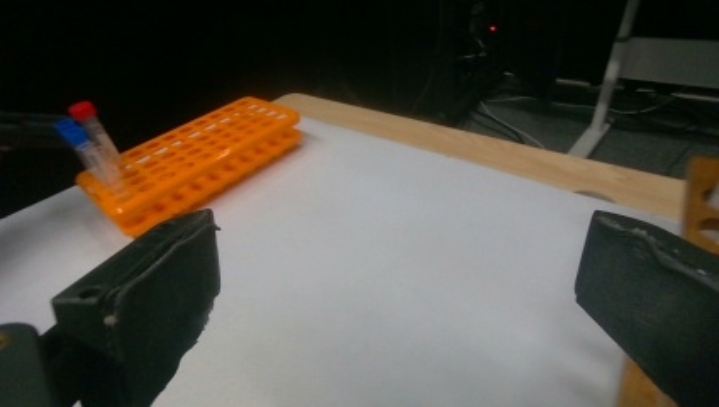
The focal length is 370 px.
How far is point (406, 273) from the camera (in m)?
0.305
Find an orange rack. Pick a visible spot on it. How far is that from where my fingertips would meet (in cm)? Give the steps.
Where the fingertips would meet: pixel (387, 231), depth ≈ 11.2 cm
Orange rack: pixel (194, 148), depth ≈ 43.1 cm
Ahead = object depth − fingertip depth = 43.1 − 11.2 = 31.9 cm
Right of the fingertips ≈ -20.1 cm
Down from the fingertips ≈ -7.4 cm
Straight-line distance = √(ahead² + right² + down²) = √(31.9² + (-20.1)² + (-7.4)²) = 38.4 cm
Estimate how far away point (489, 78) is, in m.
1.912
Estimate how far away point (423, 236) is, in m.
0.335
